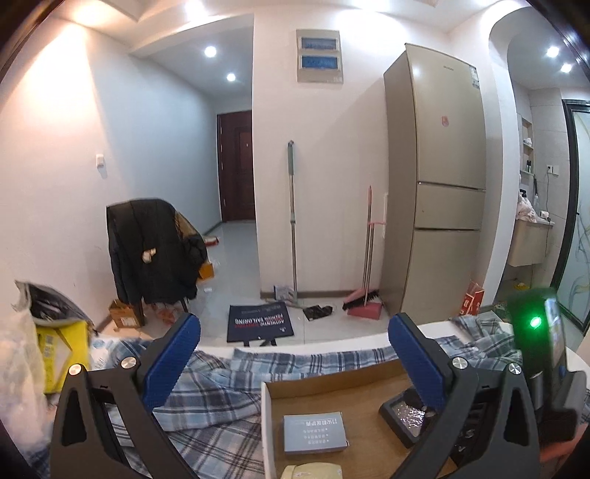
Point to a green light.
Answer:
(536,322)

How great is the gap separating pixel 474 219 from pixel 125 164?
274.3 centimetres

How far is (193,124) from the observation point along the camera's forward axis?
2.81 metres

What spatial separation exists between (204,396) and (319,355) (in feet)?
0.59

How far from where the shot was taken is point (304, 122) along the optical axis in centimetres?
136.5

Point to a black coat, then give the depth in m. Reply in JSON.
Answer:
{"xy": [151, 251], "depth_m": 1.125}

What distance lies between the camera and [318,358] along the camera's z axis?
1.022ft

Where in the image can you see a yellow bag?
[55, 346]

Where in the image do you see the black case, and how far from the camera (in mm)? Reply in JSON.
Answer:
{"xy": [409, 420], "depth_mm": 178}

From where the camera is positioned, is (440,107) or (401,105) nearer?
(440,107)

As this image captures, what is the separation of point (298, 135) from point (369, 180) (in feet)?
1.89

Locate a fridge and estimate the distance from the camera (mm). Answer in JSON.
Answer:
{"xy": [439, 184], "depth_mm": 994}

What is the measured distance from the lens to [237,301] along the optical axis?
69.55 inches

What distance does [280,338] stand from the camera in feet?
4.41

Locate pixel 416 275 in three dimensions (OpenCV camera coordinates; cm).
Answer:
(70.6, 15.5, 117.8)

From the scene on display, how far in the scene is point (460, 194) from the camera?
994mm

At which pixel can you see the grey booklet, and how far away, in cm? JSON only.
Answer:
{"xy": [313, 433], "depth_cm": 17.6}

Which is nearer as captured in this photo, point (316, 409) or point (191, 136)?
point (316, 409)

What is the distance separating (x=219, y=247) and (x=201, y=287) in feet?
3.69

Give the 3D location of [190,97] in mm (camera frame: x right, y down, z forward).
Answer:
(-1560, -2259, 2549)

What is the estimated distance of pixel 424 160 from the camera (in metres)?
0.96

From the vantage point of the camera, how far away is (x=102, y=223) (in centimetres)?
132.0

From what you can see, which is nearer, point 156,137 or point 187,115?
point 156,137
